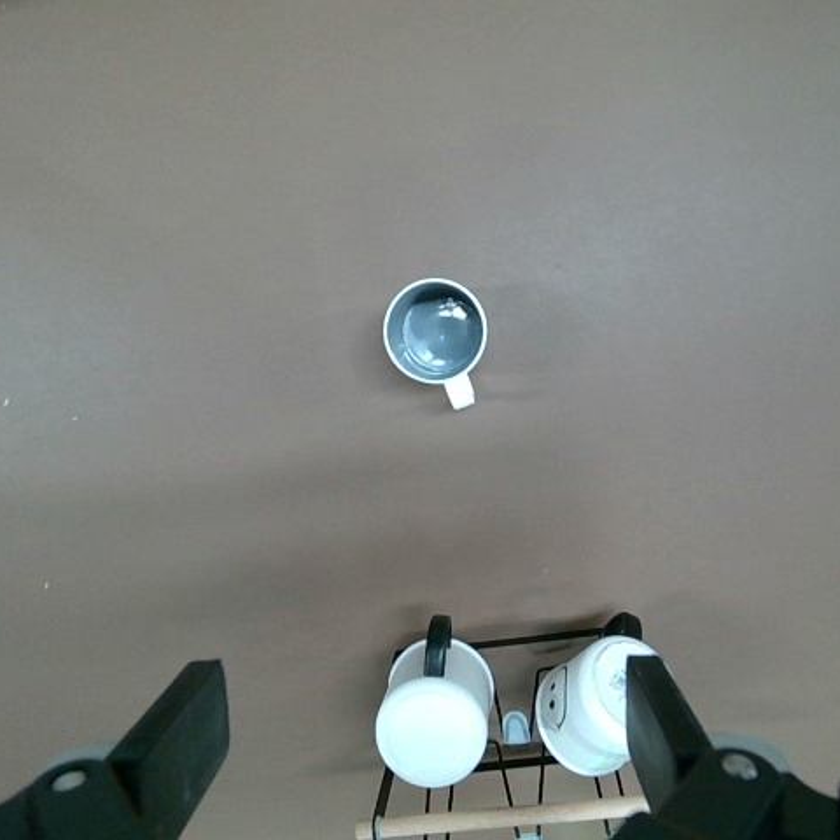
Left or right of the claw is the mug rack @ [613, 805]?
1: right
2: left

1

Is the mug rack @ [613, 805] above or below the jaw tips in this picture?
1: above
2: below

2

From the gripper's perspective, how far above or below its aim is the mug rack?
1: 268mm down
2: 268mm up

1

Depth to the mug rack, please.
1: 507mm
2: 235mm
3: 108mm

1

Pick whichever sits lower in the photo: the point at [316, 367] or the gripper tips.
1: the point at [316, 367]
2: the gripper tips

2

